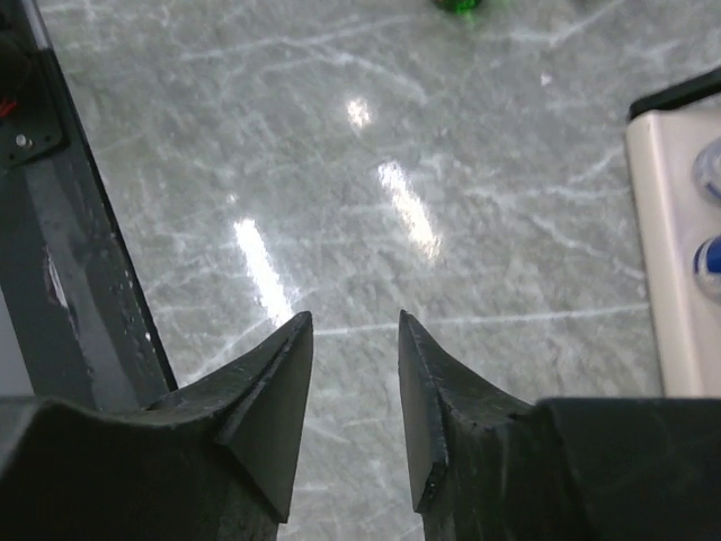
Compared with the spot at <353, 102>, is the spot at <696, 260> closer to the camera? (Y/N) Y
What's the distance to the spot at <436, 234> from the camera position in mm? 383 mm
Estimate depth: the spot at <110, 138>. (Unit: mm) 434 mm
From the camera's point of view, is the spot at <394, 121> more than 300 mm away? (Y/N) Y
What's the z-distance of the spot at <23, 358> from the camera in mm? 400 mm
